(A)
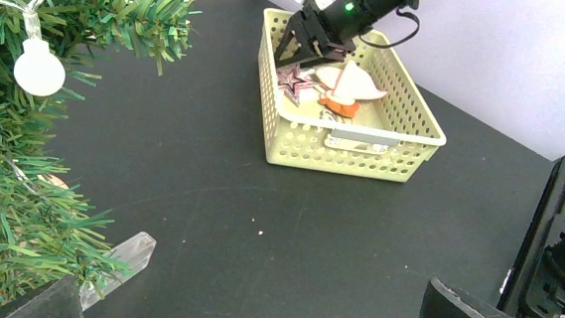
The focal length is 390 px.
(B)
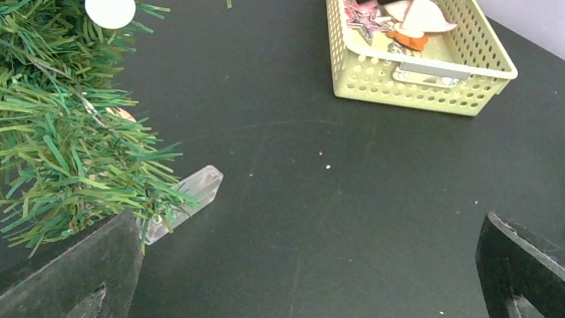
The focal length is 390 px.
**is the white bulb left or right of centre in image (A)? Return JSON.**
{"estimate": "left"}

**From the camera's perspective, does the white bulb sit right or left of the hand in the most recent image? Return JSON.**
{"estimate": "left"}

